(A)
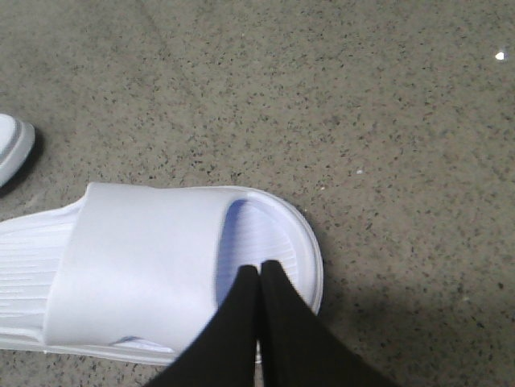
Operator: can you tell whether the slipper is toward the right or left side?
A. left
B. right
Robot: A.
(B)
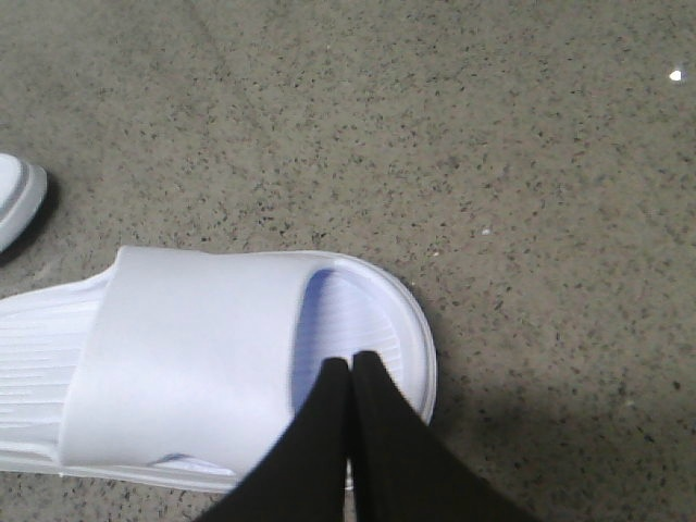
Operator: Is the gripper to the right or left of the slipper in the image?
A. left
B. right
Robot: B.
